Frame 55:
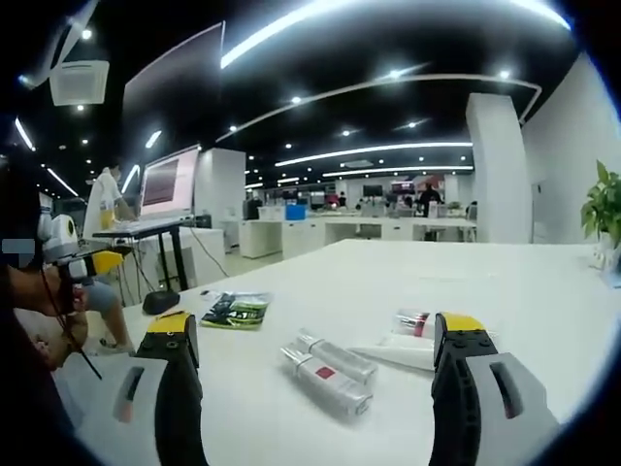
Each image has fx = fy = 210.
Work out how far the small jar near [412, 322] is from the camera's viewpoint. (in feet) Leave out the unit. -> 0.8
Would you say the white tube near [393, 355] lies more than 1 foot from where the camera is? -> Nope.
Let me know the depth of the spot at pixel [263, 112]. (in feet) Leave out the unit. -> 10.6
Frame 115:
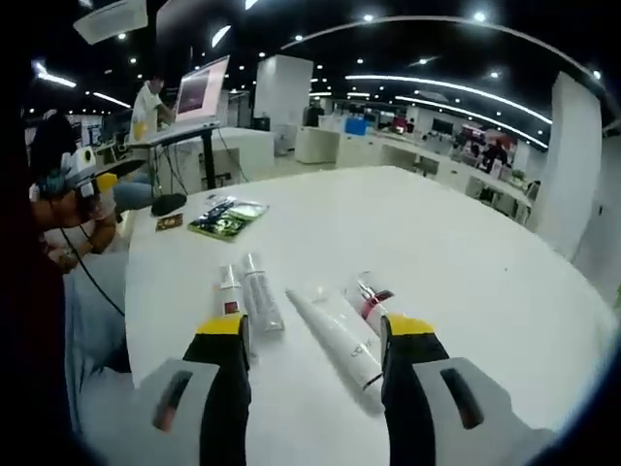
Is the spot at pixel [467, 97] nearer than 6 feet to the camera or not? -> Nope.
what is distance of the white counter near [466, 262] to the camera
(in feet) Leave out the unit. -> 1.1
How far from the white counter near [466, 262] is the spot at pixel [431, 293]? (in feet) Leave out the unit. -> 0.5
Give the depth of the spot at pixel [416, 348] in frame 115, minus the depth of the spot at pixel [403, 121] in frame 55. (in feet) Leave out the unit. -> -10.9
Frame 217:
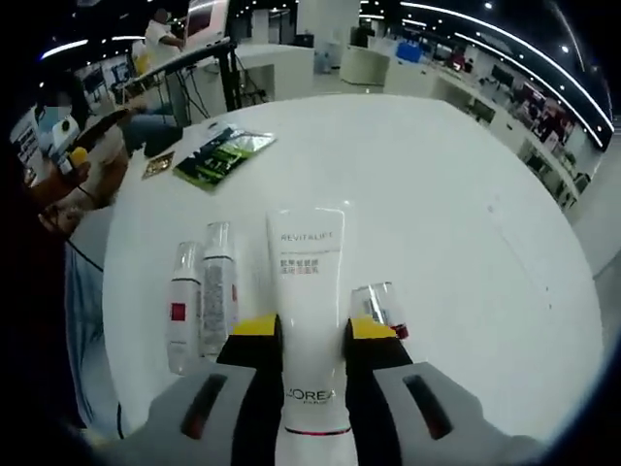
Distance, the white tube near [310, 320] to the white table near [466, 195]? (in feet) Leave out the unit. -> 1.1
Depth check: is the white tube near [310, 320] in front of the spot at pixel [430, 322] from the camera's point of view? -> Yep.
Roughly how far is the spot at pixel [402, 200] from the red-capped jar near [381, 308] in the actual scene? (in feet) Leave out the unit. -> 0.5
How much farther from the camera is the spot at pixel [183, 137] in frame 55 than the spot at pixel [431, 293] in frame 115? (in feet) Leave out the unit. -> 10.9
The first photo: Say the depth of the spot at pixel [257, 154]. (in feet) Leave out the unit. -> 17.7
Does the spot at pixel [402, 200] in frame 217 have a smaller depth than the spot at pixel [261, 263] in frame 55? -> Yep.
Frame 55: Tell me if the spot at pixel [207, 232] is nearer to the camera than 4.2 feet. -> Nope.
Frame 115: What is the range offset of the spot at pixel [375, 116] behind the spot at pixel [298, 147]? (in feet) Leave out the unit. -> 3.6
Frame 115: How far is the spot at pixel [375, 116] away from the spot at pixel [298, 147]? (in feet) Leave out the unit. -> 8.8
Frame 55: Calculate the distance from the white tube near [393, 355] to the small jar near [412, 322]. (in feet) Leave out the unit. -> 0.2
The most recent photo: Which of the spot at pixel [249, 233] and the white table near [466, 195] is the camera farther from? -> white table near [466, 195]
